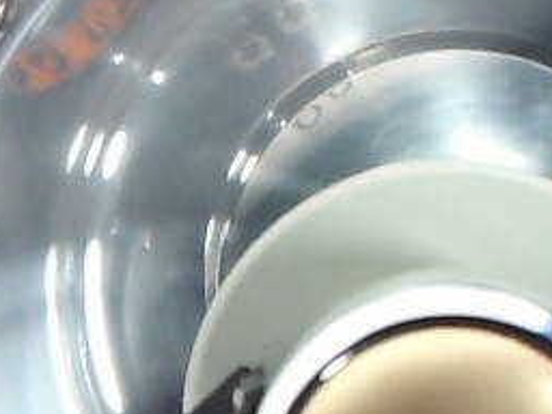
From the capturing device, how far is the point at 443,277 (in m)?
0.096

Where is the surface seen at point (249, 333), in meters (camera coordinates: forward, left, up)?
(0.130, 0.003, -0.016)

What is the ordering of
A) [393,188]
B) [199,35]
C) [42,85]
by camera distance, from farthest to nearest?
[199,35] > [42,85] > [393,188]

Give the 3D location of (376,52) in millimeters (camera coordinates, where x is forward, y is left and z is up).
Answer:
(254, -26, 40)

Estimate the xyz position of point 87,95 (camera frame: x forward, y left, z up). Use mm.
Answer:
(221, 40, 24)

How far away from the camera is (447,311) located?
0.095 metres

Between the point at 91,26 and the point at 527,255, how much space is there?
12.2cm

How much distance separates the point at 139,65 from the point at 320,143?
0.056 metres

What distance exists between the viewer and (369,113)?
0.259m

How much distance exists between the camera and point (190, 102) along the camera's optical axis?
0.242 m

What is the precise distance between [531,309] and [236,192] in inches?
6.69

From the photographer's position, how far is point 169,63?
0.231 m

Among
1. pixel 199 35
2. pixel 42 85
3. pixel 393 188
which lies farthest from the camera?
pixel 199 35

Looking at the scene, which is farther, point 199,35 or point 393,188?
point 199,35

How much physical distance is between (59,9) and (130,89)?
29mm

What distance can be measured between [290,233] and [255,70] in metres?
0.122

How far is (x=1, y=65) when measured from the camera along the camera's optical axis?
20.2 centimetres

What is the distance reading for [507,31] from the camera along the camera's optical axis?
0.247m

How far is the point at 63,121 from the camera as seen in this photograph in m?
0.219

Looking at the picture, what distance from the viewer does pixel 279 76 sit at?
0.823 feet

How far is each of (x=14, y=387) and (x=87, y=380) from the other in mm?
21
